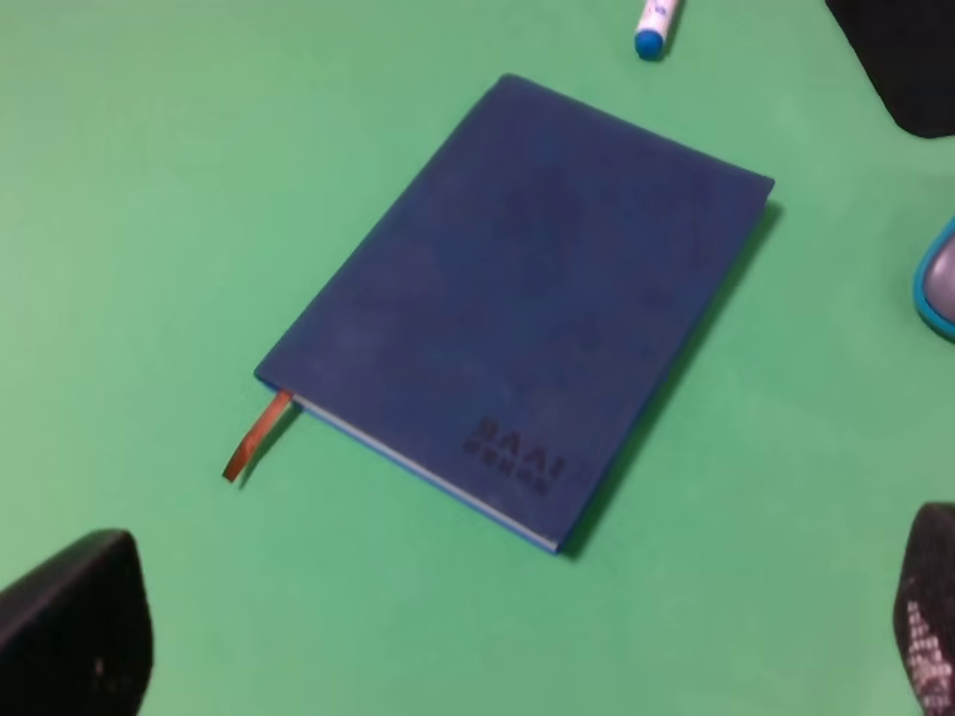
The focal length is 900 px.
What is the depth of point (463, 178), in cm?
44.6
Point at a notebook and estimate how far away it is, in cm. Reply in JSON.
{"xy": [521, 297], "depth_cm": 41.1}
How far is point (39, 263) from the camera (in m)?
0.44
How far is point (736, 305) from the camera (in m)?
0.42
